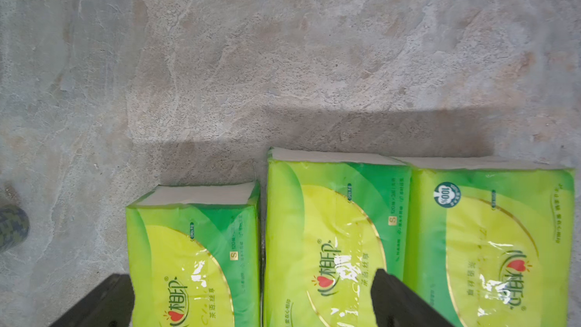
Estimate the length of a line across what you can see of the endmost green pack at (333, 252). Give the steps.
True size ~ 9.3 cm
Opposite edges: (265, 249), (404, 257)
Size in the image = sqrt((404 - 265)**2 + (257 - 249)**2) = 139 px
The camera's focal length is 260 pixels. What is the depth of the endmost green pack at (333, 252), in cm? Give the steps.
Depth = focal length * true size / size in the image = 260 * 9.3 / 139 = 17.4 cm
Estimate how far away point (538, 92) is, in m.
0.221
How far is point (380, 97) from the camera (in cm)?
23.0
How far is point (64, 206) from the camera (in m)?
0.257
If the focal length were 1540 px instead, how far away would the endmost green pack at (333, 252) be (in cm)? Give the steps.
Depth = focal length * true size / size in the image = 1540 * 9.3 / 139 = 103.0 cm
